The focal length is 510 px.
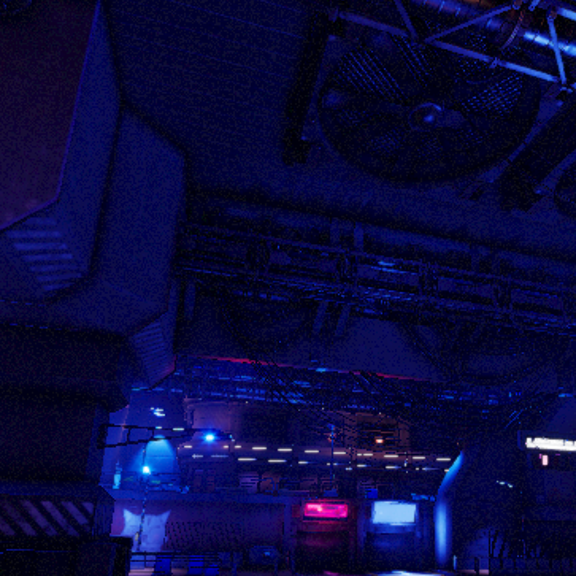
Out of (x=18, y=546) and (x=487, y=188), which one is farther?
(x=487, y=188)

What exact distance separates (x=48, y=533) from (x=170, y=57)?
1044cm

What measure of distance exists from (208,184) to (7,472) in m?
9.25

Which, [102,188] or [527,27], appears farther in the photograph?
[102,188]

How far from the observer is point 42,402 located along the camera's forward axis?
486 inches

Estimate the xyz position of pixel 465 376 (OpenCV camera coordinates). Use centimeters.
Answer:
(665, 334, 1792)

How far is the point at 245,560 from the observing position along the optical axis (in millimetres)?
30537

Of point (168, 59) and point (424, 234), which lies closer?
point (168, 59)

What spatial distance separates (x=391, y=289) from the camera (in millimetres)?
15160

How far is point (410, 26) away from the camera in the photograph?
24.9 feet

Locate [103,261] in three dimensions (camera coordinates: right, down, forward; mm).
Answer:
(-3913, -449, 11982)

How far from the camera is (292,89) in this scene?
1258cm

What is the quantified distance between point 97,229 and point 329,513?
28.4 metres

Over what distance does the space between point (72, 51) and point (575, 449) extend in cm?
2238

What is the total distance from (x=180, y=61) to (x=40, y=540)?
34.8ft

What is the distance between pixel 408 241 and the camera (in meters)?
17.2

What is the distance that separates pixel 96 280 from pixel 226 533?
26604 mm

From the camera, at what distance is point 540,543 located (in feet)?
101

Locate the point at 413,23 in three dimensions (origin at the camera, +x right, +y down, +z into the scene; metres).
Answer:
(1.88, -3.73, 7.91)

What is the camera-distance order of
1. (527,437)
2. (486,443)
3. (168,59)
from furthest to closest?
(486,443), (527,437), (168,59)

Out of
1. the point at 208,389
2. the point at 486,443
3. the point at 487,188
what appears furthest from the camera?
the point at 486,443

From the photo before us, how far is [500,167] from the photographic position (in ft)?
39.8

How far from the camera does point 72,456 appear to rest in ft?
39.1
